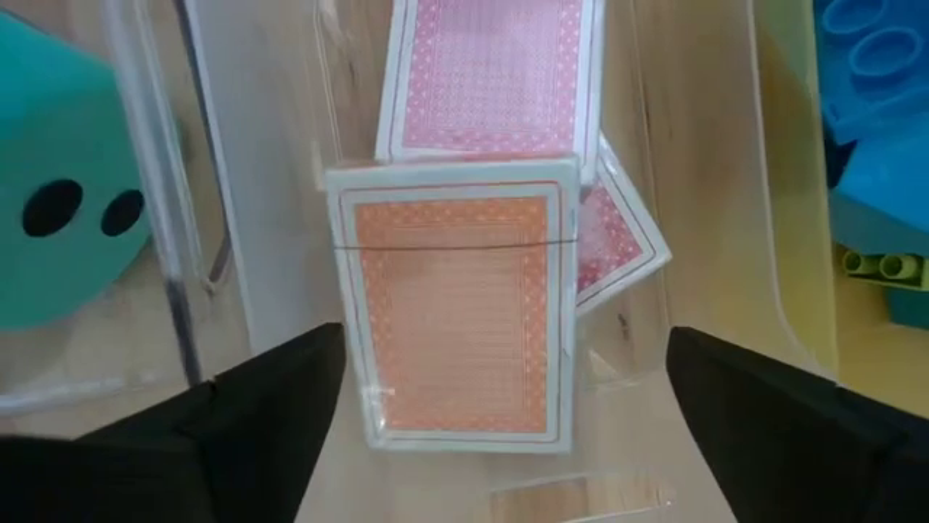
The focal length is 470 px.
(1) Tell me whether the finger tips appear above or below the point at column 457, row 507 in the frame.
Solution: In the frame, the finger tips are above the point at column 457, row 507.
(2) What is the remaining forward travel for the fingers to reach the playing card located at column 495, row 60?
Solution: The playing card located at column 495, row 60: 6.0 centimeters.
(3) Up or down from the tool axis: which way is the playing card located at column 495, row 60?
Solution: Move the gripper up.
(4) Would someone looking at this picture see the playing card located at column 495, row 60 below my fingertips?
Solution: No.
